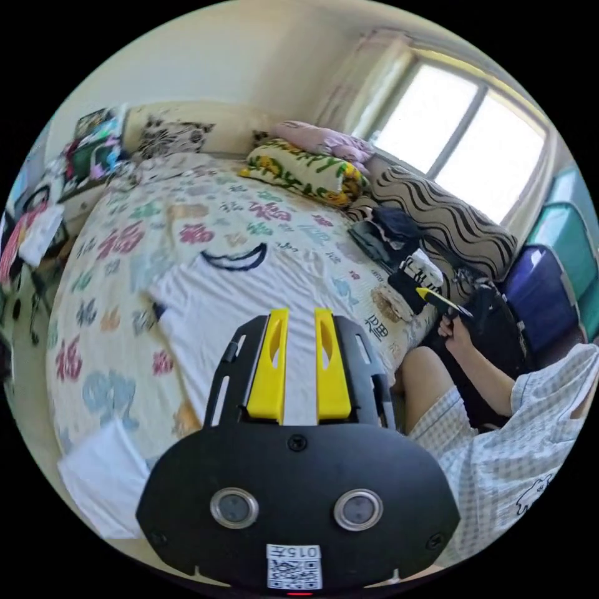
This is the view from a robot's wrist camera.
Operator: Check if the point at <385, 201> is closer to camera than the point at <286, 243>.
Robot: No
Operator: Report the depth value at the point at <354, 207>.
Robot: Depth: 51.7 inches.
Operator: Please compute the straight-line distance between the point at <385, 201> and the point at <224, 308>.
Robot: Roughly 54.8 inches in a straight line.
Operator: From the camera's point of view, which is nearer: the point at <224, 308> or the point at <197, 375>?
Robot: That's the point at <197, 375>.
Operator: The point at <254, 175> closer than 20 inches to the lens?
Robot: No
